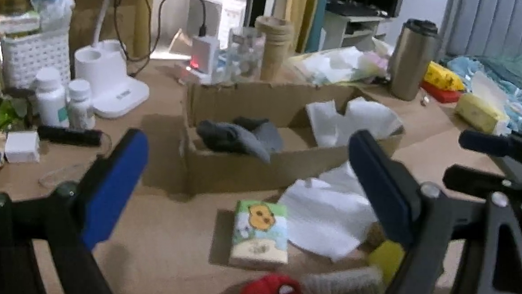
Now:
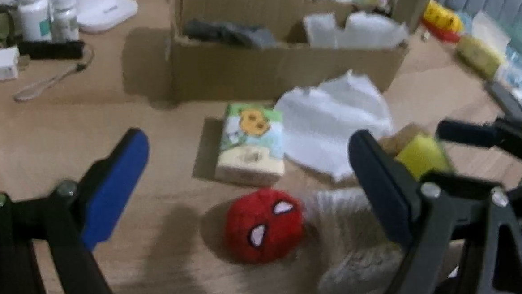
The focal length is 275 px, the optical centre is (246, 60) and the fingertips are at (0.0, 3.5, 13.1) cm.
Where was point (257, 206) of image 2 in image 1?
[264, 289]
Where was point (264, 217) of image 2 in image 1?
out of view
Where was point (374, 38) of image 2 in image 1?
[371, 125]
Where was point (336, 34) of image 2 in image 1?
[337, 121]
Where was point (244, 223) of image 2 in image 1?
out of view
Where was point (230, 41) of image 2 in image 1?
[240, 151]
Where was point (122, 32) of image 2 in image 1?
[136, 118]
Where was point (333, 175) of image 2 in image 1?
[331, 257]
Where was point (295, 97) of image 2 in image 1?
[298, 189]
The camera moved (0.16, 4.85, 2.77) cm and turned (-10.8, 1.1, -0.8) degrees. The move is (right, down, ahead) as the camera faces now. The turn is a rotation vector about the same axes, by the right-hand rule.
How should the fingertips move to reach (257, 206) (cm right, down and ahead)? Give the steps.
In image 1: (264, 289)
Lens distortion: too large to triangulate
Depth by eye: about 14.8 cm
Right of the camera: about 0.6 cm
Down from the camera: about 8.7 cm
Offset = (right, down, depth) - fingertips = (0.6, 8.7, 14.8) - (0.0, 3.5, 13.1) = (0.6, 5.2, 1.7) cm
Between the fingers? no
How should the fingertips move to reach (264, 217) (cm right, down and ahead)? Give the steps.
In image 1: out of view, so can't triangulate
Depth by eye: about 14.1 cm
Right of the camera: about 1.0 cm
Down from the camera: about 9.1 cm
Offset = (right, down, depth) - fingertips = (1.0, 9.1, 14.1) - (0.0, 3.5, 13.1) = (1.0, 5.6, 1.0) cm
Between the fingers? no
